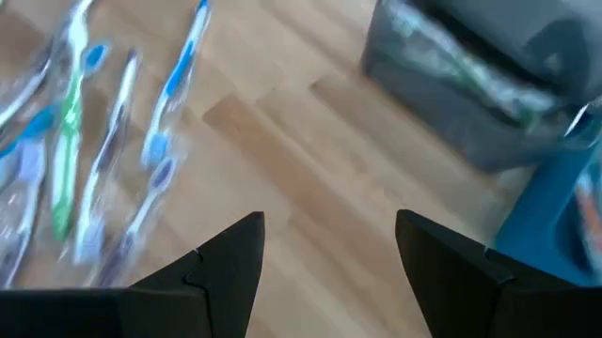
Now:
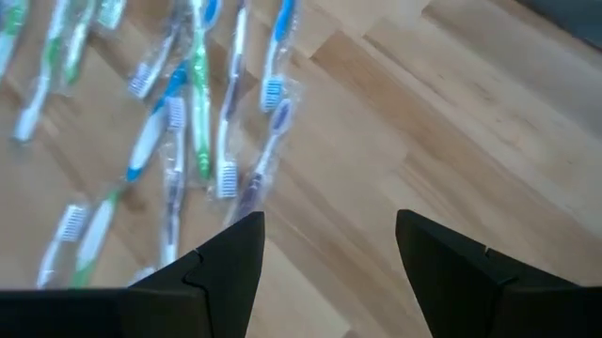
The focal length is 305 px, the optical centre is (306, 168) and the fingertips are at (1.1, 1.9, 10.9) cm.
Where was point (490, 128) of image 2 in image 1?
[363, 194]
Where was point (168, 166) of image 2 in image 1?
[9, 225]
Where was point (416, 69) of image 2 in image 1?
[302, 138]
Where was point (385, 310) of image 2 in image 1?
out of view
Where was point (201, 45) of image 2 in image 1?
[77, 91]
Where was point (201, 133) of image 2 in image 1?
[62, 187]
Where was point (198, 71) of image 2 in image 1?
[68, 120]
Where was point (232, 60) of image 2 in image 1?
[114, 111]
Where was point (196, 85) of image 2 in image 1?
[63, 134]
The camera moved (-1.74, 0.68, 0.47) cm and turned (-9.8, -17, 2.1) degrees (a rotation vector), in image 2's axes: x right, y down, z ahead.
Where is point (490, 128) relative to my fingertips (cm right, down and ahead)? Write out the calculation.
In image 1: (363, 194)
Lens distortion: small, but the parallax is too slight for a reliable depth
Depth by eye ≈ 22.6 cm
Right of the camera = (x - centre x) × depth / focal length = (490 - 306) × 22.6 / 305 = 13.6 cm
Down from the camera = (y - centre y) × depth / focal length = (128 - 168) × 22.6 / 305 = -3.0 cm
Offset = (right, down, depth) - fingertips = (13.6, -3.0, 22.6) - (1.1, 1.9, 10.9) = (12.5, -4.9, 11.7) cm
Would the fingertips close on that exact spot? no
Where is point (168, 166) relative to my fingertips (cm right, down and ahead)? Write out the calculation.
In image 1: (9, 225)
Lens distortion: small, but the parallax is too slight for a reliable depth
Depth by eye ≈ 26.0 cm
Right of the camera = (x - centre x) × depth / focal length = (168 - 306) × 26.0 / 305 = -11.8 cm
Down from the camera = (y - centre y) × depth / focal length = (166 - 168) × 26.0 / 305 = -0.2 cm
Offset = (right, down, depth) - fingertips = (-11.8, -0.2, 26.0) - (1.1, 1.9, 10.9) = (-12.9, -2.1, 15.1) cm
Would the fingertips close on that exact spot? no
